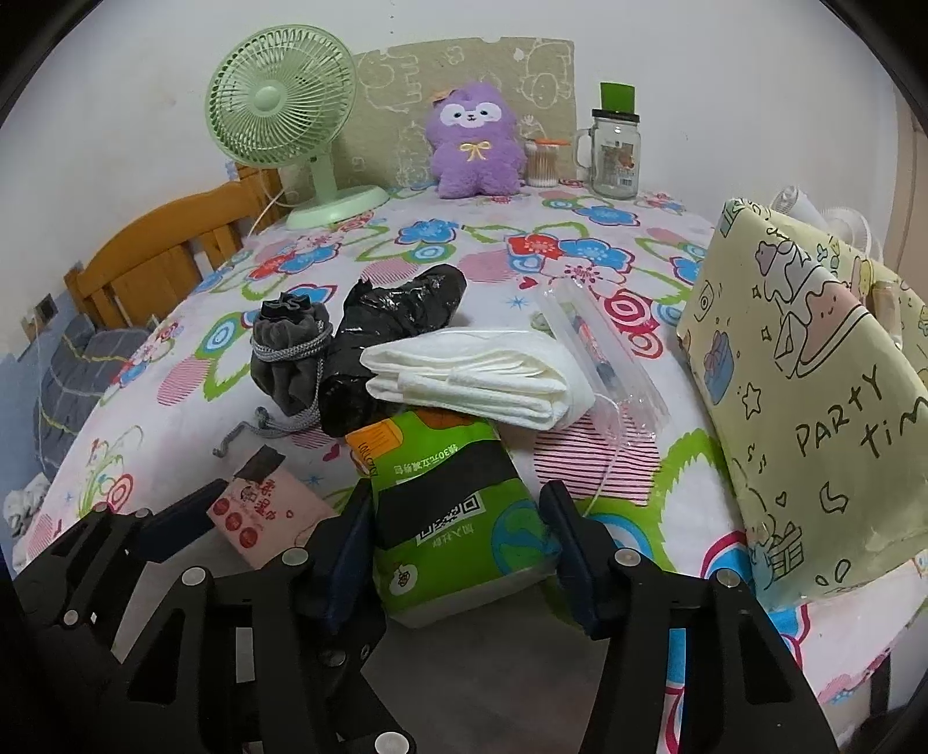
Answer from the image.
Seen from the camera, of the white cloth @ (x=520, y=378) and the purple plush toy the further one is the purple plush toy.
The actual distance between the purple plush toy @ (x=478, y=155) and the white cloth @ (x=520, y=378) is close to 17.8 inches.
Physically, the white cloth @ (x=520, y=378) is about 3.3 inches in length.
